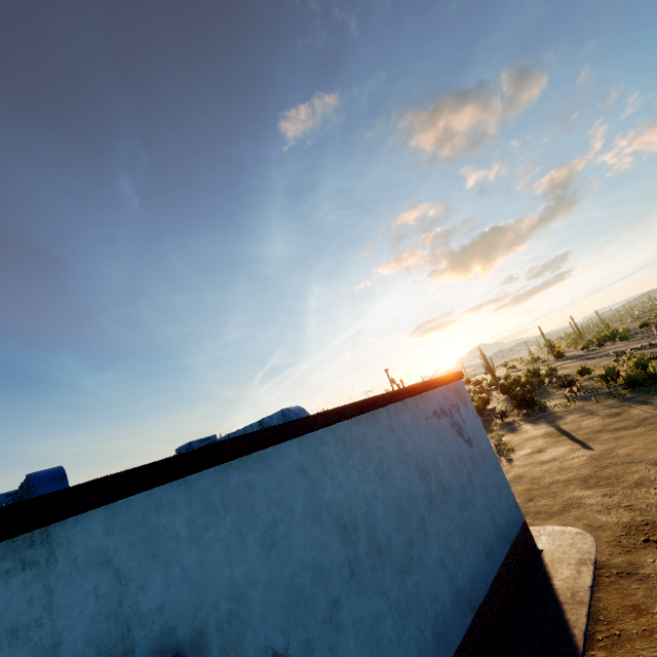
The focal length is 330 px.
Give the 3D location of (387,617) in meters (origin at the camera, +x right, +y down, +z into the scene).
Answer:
(0.86, 4.22, 4.80)

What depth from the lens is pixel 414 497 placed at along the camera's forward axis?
630cm

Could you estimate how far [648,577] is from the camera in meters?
6.62

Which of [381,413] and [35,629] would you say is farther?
[381,413]

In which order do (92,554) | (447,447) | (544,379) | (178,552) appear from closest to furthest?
1. (92,554)
2. (178,552)
3. (447,447)
4. (544,379)

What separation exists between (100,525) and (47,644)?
0.82m

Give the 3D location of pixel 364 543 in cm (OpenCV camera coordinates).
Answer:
(56, 333, 508)

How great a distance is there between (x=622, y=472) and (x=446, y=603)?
1014 centimetres

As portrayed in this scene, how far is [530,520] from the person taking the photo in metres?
10.6

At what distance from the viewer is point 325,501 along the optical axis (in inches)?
194

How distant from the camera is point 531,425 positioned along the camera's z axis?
24.0 meters

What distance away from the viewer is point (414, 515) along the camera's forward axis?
609 centimetres

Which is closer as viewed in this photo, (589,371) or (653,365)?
(653,365)

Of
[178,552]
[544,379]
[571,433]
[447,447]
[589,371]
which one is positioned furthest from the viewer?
[544,379]

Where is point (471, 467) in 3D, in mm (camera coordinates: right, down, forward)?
(3586, 3483, 8227)

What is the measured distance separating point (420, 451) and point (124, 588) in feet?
18.3

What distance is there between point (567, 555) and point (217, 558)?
353 inches

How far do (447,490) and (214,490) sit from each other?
5303 millimetres

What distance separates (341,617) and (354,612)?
254mm

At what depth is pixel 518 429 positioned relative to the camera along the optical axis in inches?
948

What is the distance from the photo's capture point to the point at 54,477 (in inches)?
193

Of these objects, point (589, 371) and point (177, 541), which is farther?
point (589, 371)

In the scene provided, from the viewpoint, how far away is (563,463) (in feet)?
47.7
